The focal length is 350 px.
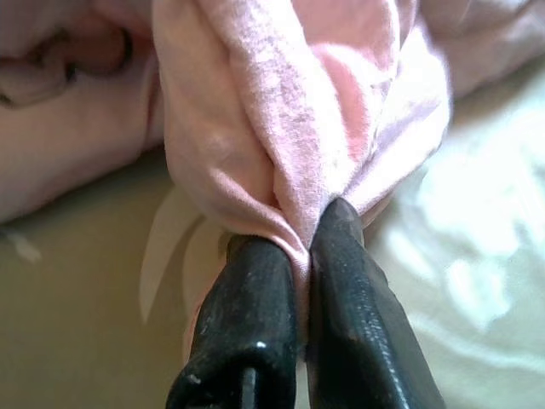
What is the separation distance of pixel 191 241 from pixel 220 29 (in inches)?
3.81

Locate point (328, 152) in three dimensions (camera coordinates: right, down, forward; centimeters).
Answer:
(1.4, -1.1, 7.8)

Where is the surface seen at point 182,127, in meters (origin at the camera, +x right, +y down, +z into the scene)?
(-0.019, -0.017, 0.077)

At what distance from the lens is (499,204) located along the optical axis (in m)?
0.161

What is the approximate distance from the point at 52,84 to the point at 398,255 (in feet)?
0.502

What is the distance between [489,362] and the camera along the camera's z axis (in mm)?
134

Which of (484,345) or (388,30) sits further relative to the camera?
(484,345)

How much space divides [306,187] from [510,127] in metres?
0.167

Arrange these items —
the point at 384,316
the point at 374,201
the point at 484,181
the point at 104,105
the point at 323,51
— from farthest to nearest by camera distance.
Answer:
the point at 484,181, the point at 104,105, the point at 374,201, the point at 323,51, the point at 384,316

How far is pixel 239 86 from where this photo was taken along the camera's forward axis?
7.0cm

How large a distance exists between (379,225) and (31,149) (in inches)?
5.52

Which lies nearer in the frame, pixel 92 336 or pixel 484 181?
pixel 92 336

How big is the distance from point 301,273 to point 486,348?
0.115m

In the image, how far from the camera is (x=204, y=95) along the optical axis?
2.88 inches

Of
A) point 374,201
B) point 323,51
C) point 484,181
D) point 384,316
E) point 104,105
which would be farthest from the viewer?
point 484,181

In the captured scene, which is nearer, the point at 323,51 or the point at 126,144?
the point at 323,51

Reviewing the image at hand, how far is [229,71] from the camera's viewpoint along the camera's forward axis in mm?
71

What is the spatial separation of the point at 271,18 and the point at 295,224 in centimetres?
4.3

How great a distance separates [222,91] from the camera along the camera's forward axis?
7.2 centimetres

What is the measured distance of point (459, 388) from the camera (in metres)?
0.130

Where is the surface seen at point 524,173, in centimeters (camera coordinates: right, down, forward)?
(13.1, -1.5, 17.0)

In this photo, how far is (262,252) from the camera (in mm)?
66

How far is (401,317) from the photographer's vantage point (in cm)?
6.1
